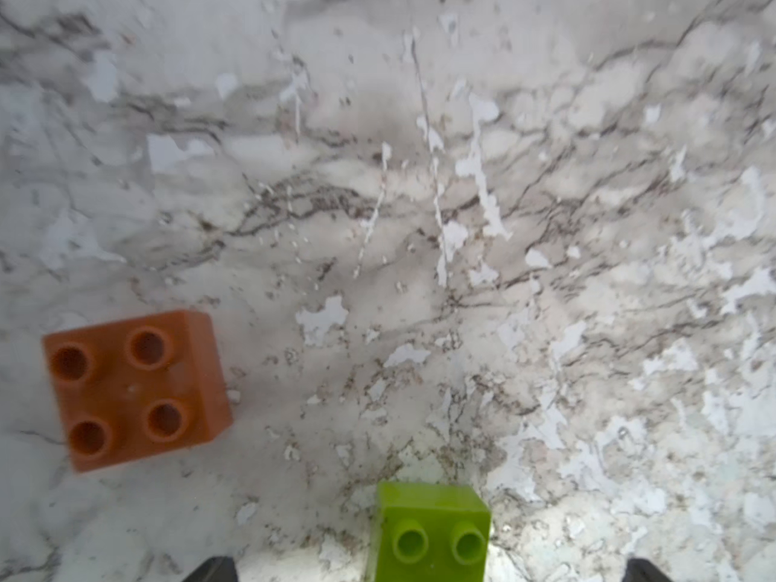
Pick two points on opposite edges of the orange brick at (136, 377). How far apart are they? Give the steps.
Real size ~ 3.1 cm
Opposite edges: (124, 320), (154, 455)
Apparent size = sqrt((154 - 124)**2 + (455 - 320)**2) = 138 px
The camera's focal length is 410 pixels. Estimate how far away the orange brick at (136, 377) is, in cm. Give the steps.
Distance from the camera = focal length * real size / apparent size = 410 * 3.1 / 138 = 9.2 cm
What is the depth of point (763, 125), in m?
0.153
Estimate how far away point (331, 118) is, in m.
0.123
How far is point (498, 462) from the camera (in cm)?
13.7
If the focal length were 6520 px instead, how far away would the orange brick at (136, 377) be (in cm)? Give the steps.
Distance from the camera = focal length * real size / apparent size = 6520 * 3.1 / 138 = 146.5 cm
